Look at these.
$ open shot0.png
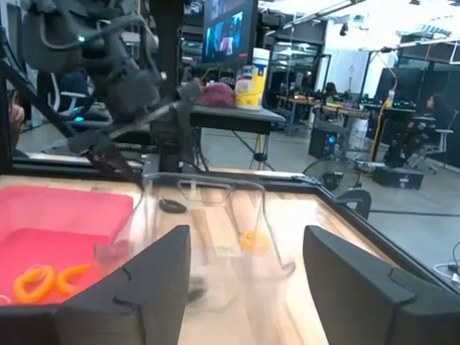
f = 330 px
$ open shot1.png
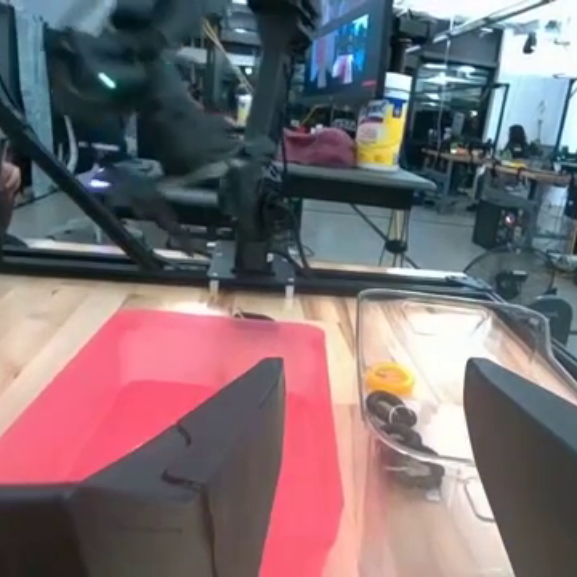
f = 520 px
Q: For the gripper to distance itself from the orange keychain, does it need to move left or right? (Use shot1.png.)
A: Left.
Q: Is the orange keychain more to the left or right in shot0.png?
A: Left.
